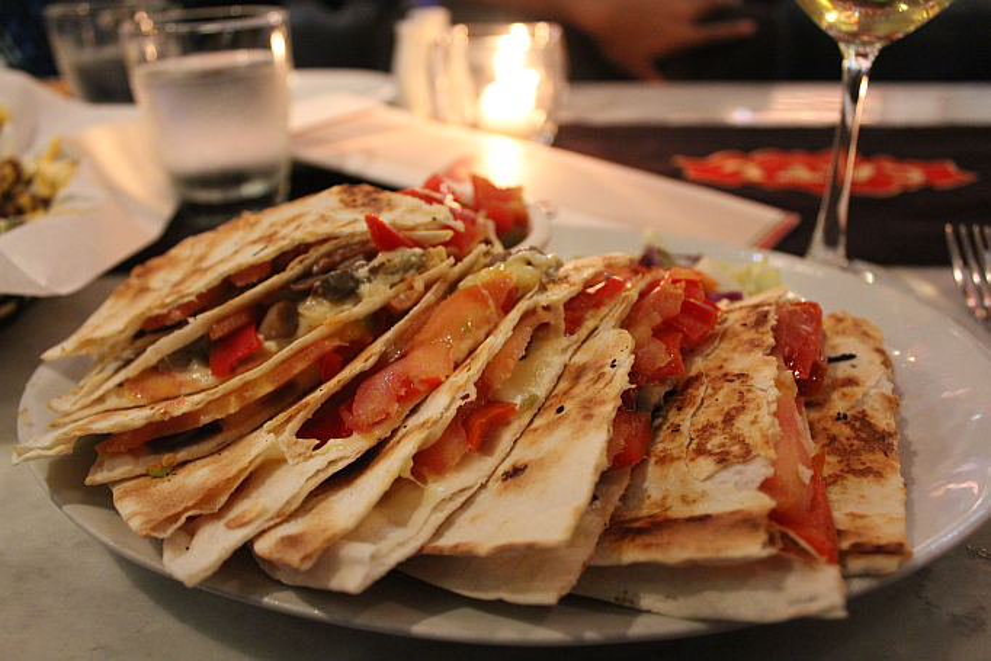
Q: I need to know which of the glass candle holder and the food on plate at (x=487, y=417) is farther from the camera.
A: The glass candle holder is the more distant one.
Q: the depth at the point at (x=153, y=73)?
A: The depth is 0.462 m.
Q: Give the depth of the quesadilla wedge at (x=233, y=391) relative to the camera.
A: Close to 0.291 m.
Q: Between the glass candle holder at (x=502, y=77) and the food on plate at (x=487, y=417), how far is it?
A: 0.347 m
